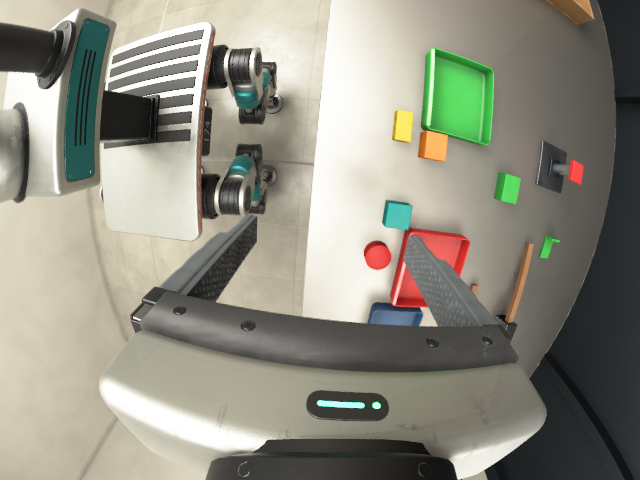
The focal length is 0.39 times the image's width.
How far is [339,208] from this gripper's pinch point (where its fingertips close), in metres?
0.20

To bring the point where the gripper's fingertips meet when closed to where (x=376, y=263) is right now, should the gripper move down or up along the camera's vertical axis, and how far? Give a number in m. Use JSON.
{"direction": "down", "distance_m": 0.039}

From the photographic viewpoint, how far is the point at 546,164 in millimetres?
332

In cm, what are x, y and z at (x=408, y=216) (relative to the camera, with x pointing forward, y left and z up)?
(36.9, -13.8, 3.7)

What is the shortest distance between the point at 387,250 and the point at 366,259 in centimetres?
3.7

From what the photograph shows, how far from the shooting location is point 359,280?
17.32 inches

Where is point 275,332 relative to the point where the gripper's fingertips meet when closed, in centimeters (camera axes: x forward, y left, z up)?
(-13.9, 2.4, -2.9)

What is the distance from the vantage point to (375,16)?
283 millimetres

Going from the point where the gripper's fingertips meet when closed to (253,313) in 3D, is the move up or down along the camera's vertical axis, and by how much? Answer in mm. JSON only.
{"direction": "down", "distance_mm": 25}

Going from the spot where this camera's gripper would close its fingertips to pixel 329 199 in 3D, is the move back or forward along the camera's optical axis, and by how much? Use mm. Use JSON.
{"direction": "forward", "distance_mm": 185}

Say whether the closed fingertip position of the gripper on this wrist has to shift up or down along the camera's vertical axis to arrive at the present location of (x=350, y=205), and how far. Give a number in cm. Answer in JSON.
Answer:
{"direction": "up", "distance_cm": 5.4}

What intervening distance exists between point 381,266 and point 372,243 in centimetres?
4.1

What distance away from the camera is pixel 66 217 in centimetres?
98.7

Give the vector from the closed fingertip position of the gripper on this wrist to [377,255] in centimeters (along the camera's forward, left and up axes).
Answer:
(18.2, -8.1, -2.6)

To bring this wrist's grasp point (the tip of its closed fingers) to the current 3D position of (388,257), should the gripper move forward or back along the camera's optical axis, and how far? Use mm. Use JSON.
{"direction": "forward", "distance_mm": 184}

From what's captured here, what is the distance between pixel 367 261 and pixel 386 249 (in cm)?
3.7

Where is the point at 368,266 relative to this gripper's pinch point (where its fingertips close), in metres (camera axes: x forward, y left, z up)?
(0.196, -0.069, -0.045)

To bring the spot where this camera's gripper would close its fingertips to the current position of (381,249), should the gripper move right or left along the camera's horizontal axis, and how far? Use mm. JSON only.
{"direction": "right", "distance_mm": 88}

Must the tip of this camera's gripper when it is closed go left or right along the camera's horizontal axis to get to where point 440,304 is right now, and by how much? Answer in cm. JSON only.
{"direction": "right", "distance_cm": 6.0}

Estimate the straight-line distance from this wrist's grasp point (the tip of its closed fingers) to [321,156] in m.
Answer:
0.21
